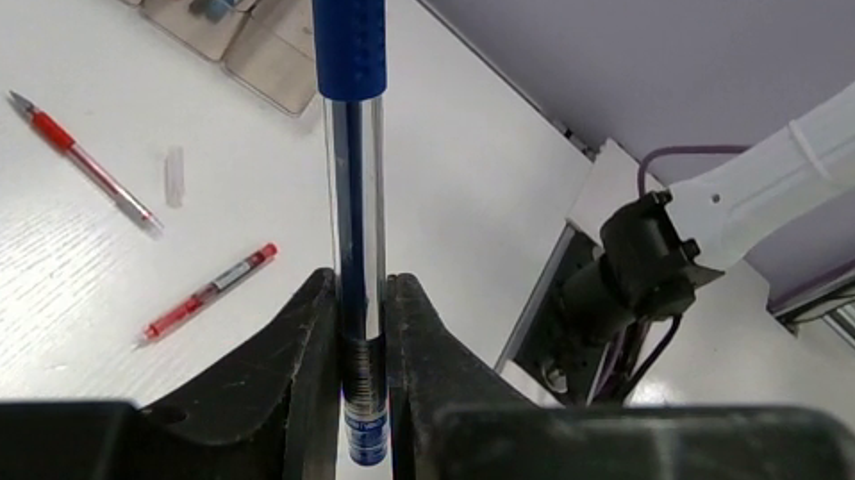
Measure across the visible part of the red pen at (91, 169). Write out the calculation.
Actual size ≈ 13.3 cm
Endpoints: (9, 92), (157, 231)
Size in the image = sqrt((157 - 9)^2 + (231 - 92)^2) = 203 px
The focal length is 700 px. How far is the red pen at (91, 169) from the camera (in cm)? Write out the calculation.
Depth = focal length * actual size / size in the image = 700 * 13.3 / 203 = 45.9 cm
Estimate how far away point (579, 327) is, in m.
0.609
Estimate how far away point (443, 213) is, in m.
0.619
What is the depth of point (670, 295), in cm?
53.4
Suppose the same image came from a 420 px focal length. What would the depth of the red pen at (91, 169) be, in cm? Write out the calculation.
Depth = focal length * actual size / size in the image = 420 * 13.3 / 203 = 27.5 cm
